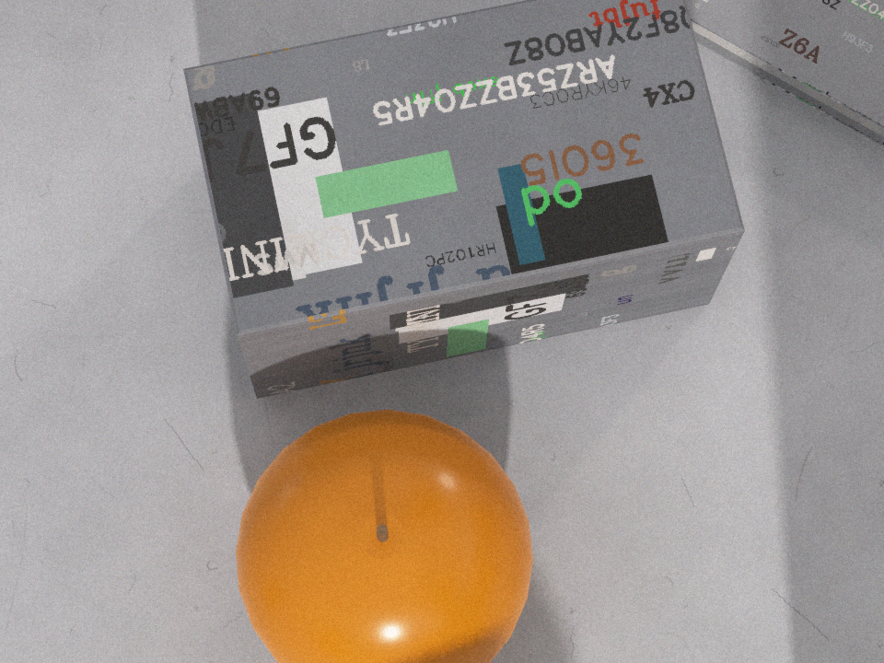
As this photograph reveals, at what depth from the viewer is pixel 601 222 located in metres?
0.540

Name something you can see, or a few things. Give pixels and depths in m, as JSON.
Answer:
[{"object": "box", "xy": [462, 185], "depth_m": 0.542}]

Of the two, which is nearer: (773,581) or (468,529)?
(468,529)

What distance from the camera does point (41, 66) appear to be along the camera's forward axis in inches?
24.48

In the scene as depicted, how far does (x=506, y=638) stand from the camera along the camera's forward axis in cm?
55.0

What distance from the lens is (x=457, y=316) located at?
56.1 centimetres

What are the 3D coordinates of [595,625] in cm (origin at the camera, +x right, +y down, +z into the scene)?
(3.8, 7.4, 58.8)

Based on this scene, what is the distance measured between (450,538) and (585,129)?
0.329 ft

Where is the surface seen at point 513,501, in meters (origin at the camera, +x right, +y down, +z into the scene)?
(0.017, 0.040, 0.548)

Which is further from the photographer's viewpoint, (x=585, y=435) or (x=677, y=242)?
(x=585, y=435)

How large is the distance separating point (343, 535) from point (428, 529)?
1.9 centimetres

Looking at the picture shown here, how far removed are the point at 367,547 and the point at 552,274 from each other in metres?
0.076

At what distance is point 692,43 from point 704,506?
0.121m

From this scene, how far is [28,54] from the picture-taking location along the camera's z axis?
0.622 meters

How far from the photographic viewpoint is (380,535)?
20.36 inches

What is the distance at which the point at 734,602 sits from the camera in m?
0.590

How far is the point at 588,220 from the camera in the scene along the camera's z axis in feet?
1.773
